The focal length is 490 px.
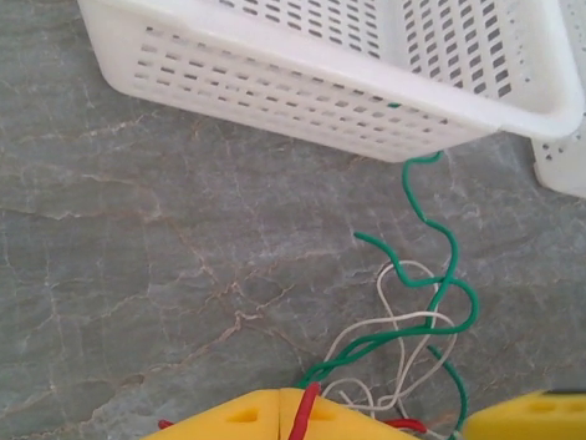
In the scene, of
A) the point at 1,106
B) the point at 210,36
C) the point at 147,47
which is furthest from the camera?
the point at 1,106

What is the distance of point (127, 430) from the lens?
202 mm

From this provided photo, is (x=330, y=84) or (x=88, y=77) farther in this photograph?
(x=88, y=77)

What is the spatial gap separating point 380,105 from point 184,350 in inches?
5.80

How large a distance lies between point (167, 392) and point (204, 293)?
0.049 meters

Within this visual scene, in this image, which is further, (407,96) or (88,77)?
(88,77)

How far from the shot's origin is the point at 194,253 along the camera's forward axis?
246 mm

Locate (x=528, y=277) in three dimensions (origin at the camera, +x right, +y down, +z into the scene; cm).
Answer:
(16.3, 4.0, 34.3)

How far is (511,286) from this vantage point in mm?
333

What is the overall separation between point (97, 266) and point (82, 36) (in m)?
0.132

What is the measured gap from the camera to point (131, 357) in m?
0.214

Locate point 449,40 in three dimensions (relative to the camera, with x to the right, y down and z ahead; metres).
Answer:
(0.103, -0.118, 0.328)

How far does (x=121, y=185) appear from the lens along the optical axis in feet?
0.798

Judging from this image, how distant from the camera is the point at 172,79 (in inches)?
9.01

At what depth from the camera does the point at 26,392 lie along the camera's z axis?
7.56 inches

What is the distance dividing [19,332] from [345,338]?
158mm

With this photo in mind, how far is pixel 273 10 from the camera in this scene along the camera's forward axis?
1.092 feet

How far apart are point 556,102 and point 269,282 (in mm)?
171

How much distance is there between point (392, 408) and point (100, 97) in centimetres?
22.7

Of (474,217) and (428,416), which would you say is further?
(474,217)

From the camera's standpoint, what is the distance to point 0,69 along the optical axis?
0.240 m

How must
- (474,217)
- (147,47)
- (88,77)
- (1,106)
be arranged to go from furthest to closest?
1. (474,217)
2. (88,77)
3. (1,106)
4. (147,47)

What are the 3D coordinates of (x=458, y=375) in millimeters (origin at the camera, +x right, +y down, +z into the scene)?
(96, 91, 285)
